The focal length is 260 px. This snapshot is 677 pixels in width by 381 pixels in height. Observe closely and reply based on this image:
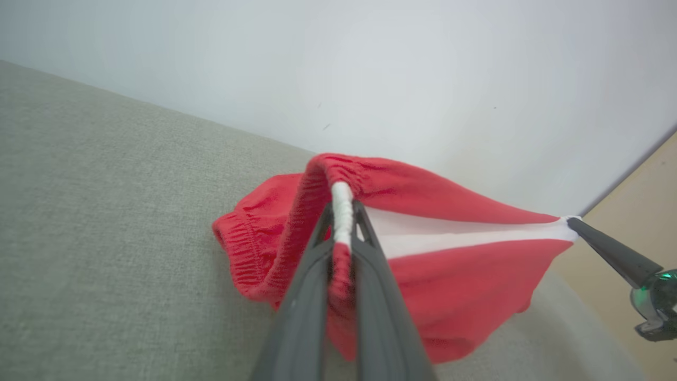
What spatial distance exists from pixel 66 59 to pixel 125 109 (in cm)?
25.3

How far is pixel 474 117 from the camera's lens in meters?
0.635

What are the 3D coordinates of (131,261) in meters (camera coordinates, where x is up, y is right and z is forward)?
(-0.034, -0.119, 0.143)

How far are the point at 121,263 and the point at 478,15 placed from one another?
672 millimetres

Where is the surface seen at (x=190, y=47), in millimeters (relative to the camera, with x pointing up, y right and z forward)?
(252, -239, 400)

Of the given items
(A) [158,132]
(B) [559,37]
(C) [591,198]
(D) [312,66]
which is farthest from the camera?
(C) [591,198]

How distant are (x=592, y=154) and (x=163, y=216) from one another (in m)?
1.244

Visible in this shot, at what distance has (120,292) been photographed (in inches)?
5.10

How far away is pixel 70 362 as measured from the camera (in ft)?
0.334

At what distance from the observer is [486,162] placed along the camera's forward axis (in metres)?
0.744

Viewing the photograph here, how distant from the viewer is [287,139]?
0.539m

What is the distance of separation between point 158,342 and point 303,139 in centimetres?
47.5

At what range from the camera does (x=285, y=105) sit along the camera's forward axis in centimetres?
49.7

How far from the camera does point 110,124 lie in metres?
0.223

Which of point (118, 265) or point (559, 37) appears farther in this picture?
point (559, 37)

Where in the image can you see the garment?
[449,264]

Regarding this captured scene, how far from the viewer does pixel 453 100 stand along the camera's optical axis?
0.590m
